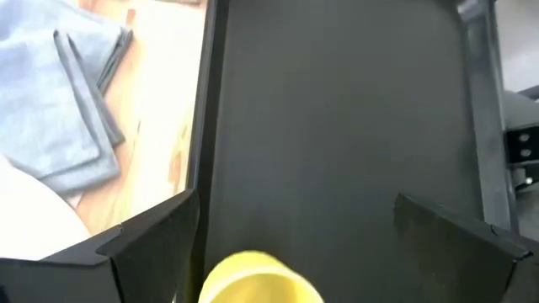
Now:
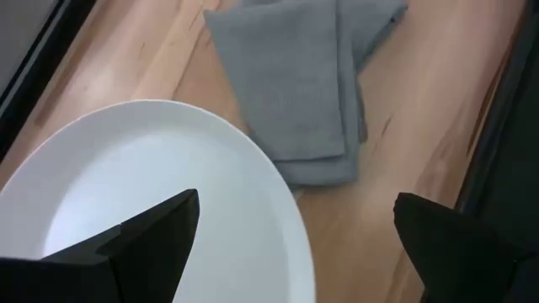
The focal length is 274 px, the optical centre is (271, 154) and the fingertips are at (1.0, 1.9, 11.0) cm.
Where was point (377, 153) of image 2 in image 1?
[136, 147]
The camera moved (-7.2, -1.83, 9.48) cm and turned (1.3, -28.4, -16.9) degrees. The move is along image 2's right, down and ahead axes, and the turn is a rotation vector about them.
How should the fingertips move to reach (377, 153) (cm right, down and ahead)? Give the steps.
Same point in image 1: (136, 147)
Lens distortion: small
Corrected for the turn = (136, 147) rotated by (-1.3, 28.4, 16.9) degrees = (286, 138)
Shift in x = 286 - 377 = -91 px
Pixels from centre = 286 - 271 = 15 px
Depth = (focal length × move right - pixels from centre × move ahead) / shift = (274 × (-7.2) - 15 × 9.48) / (-91) = (-1972.8 - 142.2) / (-91) = -2115 / (-91) = 23.2 cm
Right of the camera = (x - centre x) × depth / focal length = (377 - 271) × 23.2 / 274 = 9.0 cm
Down from the camera = (y - centre y) × depth / focal length = (153 - 154) × 23.2 / 274 = -0.1 cm
From the fingertips = (right, down, depth) - fingertips = (9.0, -0.1, 23.2) - (1.0, 1.9, 11.0) = (8.0, -2.0, 12.2) cm
Between the fingers? no
